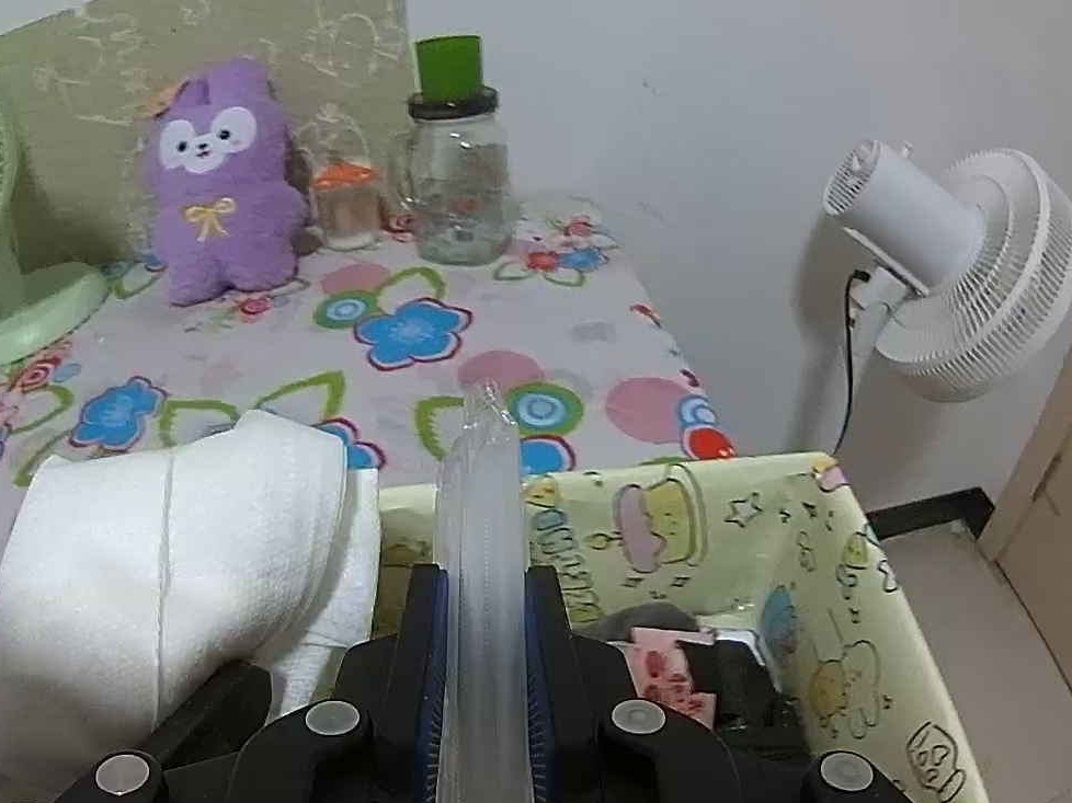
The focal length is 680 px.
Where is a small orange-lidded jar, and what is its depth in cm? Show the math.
Position in the image: (344, 205)
Edge pixels: (313, 204), (381, 200)
Size in pixels = √((381 − 313)² + (204 − 200)²) = 68 px
Real size ≈ 6.2 cm
Distance from the camera = focal length × real size / size in pixels = 680 × 6.2 / 68 = 62.0 cm
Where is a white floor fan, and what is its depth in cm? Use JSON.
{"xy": [956, 259], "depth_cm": 53.2}
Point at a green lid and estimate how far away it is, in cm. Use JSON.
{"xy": [451, 67], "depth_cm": 46.7}
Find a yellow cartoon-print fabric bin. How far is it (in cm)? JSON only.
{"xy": [867, 599], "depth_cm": 17.9}
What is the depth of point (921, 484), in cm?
106.7
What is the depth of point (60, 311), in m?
0.543
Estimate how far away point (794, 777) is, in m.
0.069
